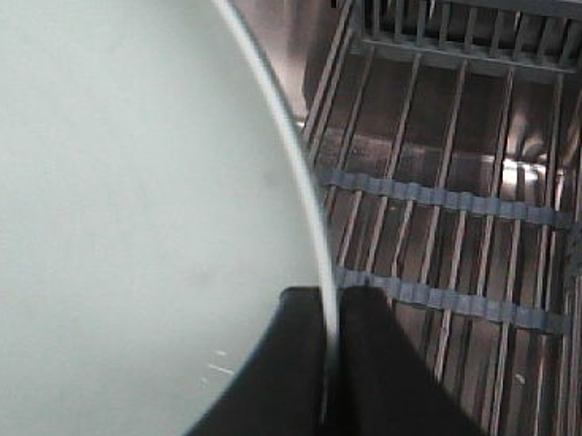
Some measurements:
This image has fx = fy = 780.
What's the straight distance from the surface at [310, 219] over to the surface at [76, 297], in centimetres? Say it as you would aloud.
six centimetres
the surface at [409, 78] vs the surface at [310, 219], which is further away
the surface at [409, 78]
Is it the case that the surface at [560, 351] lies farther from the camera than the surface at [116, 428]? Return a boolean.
true
